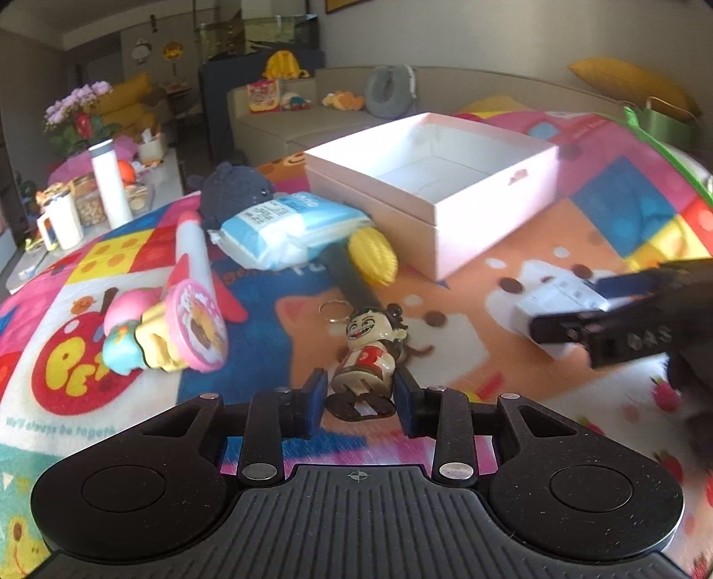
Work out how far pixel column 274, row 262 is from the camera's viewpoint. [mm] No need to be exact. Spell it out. two hundred forty-five millimetres
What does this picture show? It shows a black gripper around a small figurine on a colourful mat, with toys, a blue and white packet and an open white box nearby, another black gripper at the right, and a sofa in the background.
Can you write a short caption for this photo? A black gripper closes around a small figurine keyring on a colourful patterned mat.
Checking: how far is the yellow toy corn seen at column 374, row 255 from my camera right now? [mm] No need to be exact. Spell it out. two hundred forty-two millimetres
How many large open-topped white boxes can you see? Just one
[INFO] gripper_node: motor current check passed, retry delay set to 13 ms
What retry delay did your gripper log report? The log reported a retry delay of 13 ms.
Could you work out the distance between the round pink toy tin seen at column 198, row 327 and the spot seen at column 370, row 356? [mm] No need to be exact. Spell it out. one hundred two millimetres
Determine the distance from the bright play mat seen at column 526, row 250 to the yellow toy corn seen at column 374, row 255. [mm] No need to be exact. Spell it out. one hundred fifty-eight millimetres
